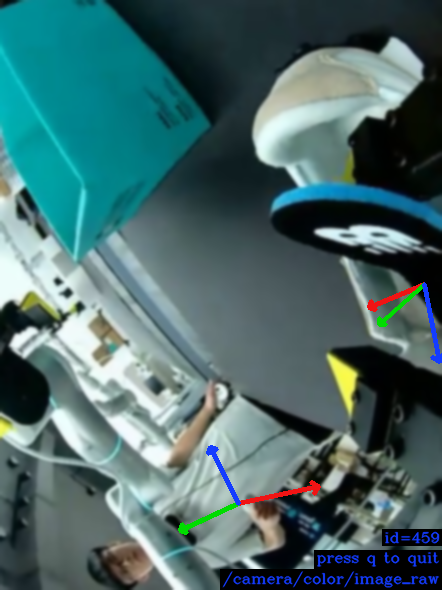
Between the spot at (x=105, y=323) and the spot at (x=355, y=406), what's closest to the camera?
spot at (x=355, y=406)
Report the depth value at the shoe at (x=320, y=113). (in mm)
76
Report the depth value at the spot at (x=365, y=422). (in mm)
71
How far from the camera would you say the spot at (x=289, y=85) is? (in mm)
76
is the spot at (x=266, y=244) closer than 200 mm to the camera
No
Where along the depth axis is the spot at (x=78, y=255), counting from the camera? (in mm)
447
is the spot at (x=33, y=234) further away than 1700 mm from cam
Yes
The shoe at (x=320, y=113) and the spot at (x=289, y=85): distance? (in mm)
16
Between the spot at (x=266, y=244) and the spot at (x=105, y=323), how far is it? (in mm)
4248
